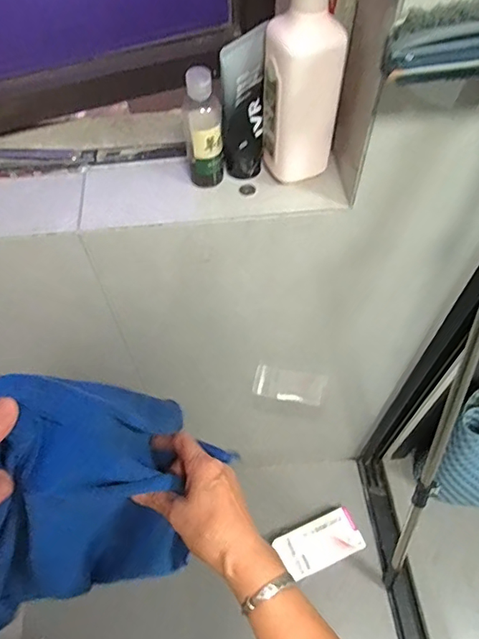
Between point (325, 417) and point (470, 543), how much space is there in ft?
1.560

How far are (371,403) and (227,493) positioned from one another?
98.8 centimetres

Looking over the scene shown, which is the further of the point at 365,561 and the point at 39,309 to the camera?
the point at 365,561

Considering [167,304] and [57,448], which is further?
[167,304]

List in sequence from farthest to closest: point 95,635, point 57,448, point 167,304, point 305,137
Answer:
point 95,635, point 167,304, point 305,137, point 57,448

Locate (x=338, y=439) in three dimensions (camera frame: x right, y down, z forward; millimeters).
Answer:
(277, 336, 1323)

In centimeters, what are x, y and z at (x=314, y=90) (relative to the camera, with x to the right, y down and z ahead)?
(6.9, -21.2, 43.9)

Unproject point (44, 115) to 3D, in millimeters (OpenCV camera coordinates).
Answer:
(-258, -269, 626)

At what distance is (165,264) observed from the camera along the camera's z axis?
56.5 centimetres

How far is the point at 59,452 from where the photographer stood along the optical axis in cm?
31.2

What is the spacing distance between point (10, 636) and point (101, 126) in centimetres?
116.8

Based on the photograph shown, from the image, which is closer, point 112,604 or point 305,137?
point 305,137

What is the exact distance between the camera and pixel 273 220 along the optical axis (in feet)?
1.717

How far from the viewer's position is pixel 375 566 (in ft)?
3.810

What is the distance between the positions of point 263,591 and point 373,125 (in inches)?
15.89

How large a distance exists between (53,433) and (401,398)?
81.3cm

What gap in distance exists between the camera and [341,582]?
113.7 centimetres

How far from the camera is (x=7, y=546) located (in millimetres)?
429

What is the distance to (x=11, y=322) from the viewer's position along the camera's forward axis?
0.642 m

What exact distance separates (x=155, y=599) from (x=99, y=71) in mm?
1108

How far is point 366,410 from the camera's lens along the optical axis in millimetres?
1312

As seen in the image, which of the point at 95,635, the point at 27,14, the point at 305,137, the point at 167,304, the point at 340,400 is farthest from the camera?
the point at 340,400

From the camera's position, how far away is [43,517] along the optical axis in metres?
0.361
